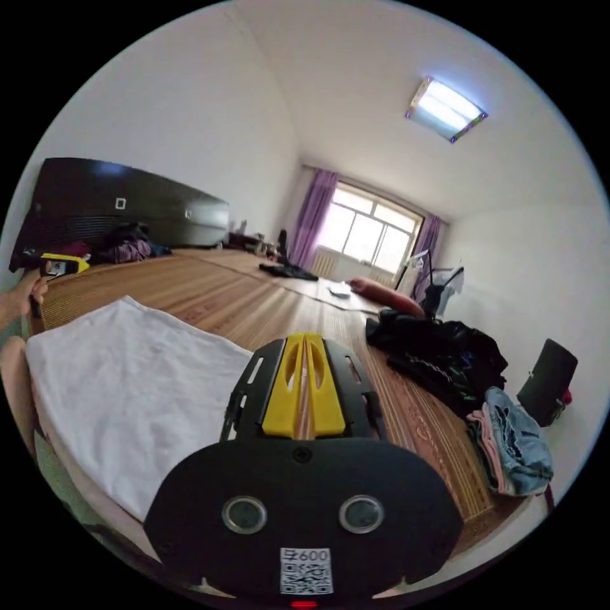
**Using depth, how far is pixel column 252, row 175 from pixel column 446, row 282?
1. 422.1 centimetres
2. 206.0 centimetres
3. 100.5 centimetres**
1

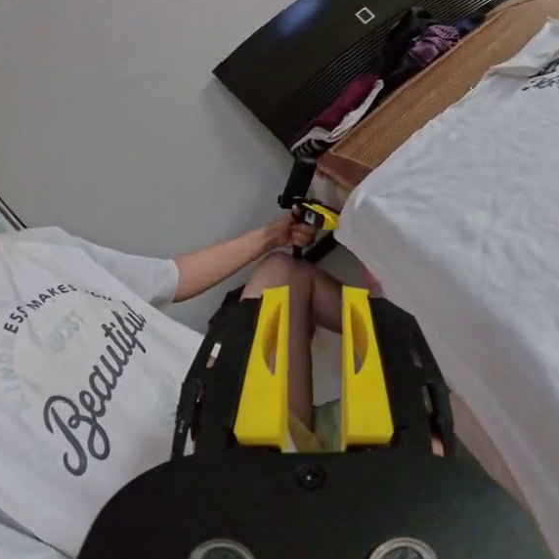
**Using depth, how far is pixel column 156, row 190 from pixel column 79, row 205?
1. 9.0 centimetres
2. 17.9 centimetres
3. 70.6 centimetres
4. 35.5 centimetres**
3

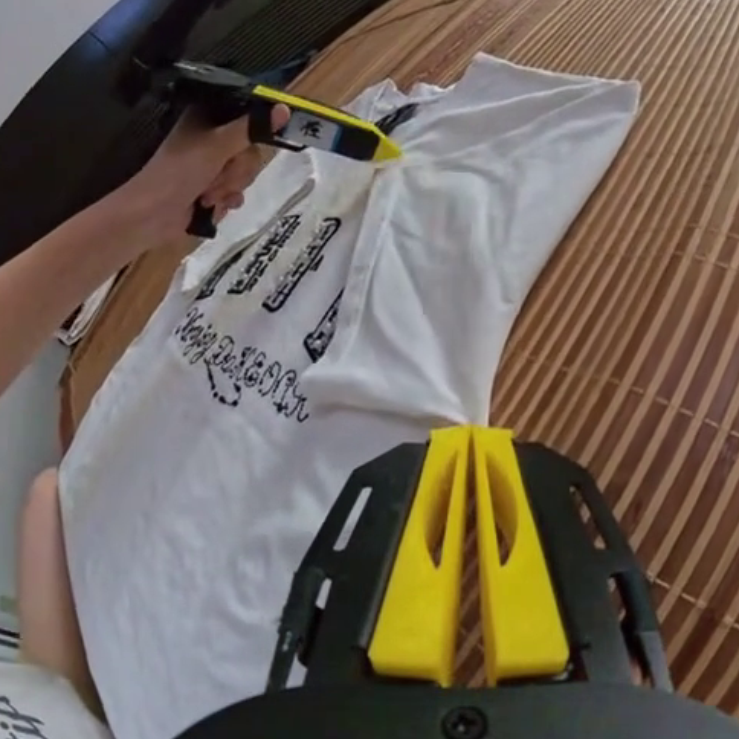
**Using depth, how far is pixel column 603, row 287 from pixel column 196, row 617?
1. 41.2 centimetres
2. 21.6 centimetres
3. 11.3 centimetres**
1

